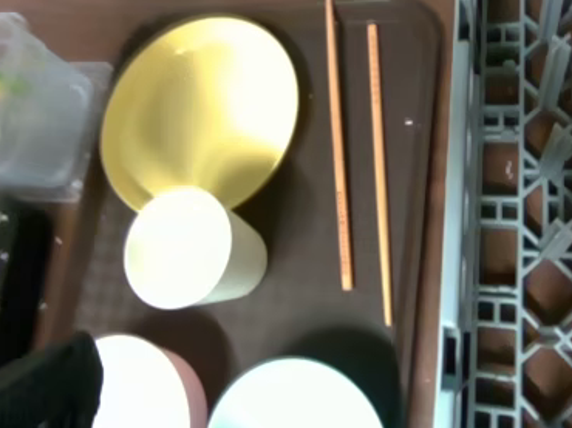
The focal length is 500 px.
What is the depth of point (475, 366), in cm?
31.4
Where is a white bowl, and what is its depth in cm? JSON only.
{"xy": [296, 421], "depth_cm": 34.3}
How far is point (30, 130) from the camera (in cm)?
41.2
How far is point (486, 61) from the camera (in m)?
0.371
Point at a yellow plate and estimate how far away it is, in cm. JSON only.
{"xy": [203, 105], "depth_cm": 44.1}
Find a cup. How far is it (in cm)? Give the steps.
Position in the image: (195, 251)
Endpoints: (183, 187), (202, 303)
Size in the image = √((202 - 183)² + (303 - 187)²) = 118 px
True size ≈ 7.6 cm
Distance = focal length × true size / size in the image = 500 × 7.6 / 118 = 32.2 cm
